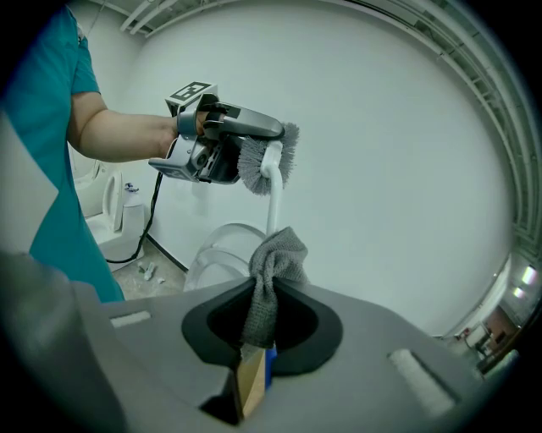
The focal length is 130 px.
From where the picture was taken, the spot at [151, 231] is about 1.064 meters away.
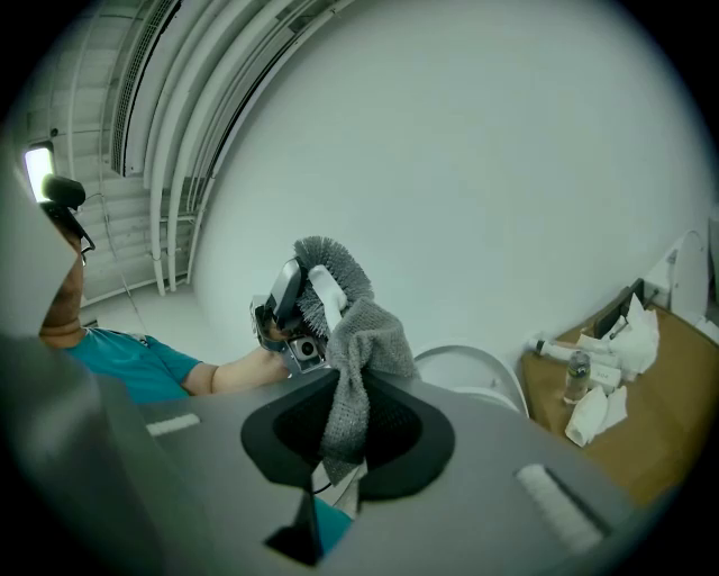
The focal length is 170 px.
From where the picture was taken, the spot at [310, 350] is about 0.226 meters away.
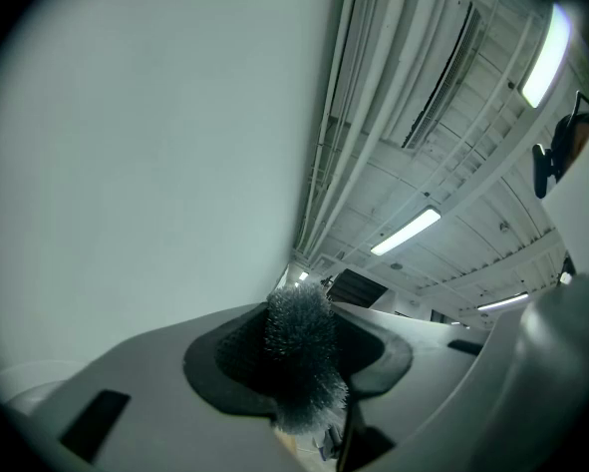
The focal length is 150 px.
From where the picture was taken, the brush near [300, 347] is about 0.090 meters away.
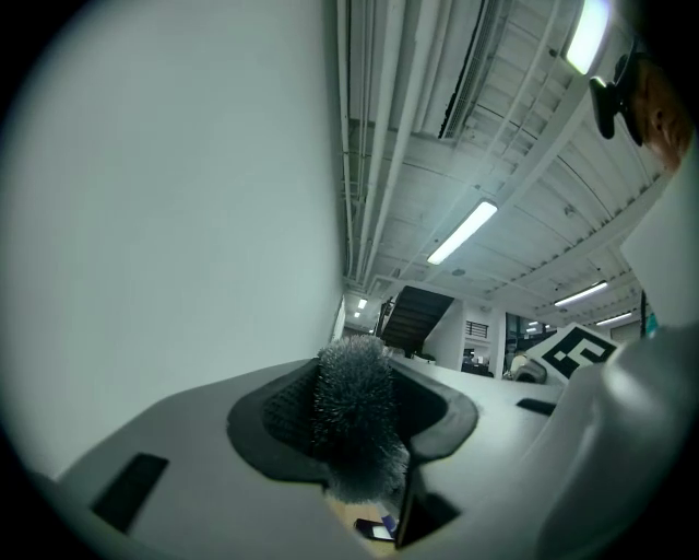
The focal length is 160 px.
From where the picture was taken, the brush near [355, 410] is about 0.086 meters away.
